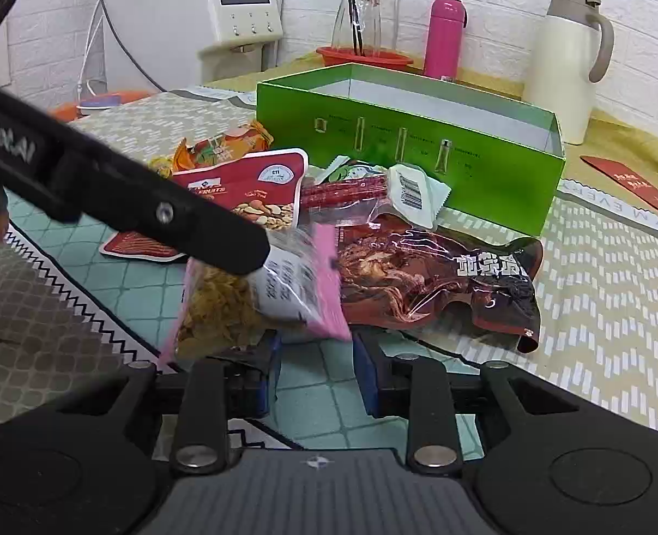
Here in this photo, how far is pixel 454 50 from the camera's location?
0.644 metres

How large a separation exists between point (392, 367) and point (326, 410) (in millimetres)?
77

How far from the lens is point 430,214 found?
26.1 centimetres

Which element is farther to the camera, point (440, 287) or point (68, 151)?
point (440, 287)

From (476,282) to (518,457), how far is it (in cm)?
16.7

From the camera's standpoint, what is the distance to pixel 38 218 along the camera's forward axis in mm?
263

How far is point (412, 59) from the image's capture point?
0.687 metres

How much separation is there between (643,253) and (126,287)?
42.0 cm

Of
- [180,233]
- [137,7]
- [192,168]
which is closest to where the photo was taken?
[180,233]

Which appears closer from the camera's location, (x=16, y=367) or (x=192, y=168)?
(x=16, y=367)

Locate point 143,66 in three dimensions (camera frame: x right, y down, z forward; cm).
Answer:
(-45.1, -48.3, 82.7)

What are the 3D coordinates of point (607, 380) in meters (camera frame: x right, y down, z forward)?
(0.155, 0.066, 0.182)

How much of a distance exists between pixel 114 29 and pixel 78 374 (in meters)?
1.026

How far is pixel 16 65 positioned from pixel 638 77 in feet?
4.657

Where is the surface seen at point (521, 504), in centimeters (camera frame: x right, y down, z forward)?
(2.6, 3.2, 4.3)

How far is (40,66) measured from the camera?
0.785 meters

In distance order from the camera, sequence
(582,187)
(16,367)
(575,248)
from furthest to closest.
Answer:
(582,187)
(575,248)
(16,367)

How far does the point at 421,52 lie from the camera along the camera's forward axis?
74.5cm

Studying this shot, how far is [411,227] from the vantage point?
0.244m

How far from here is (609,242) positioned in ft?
1.012

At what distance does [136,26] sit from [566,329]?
102.5 centimetres

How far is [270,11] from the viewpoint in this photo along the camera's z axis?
2.614 ft

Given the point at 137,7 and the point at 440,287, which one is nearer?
the point at 440,287
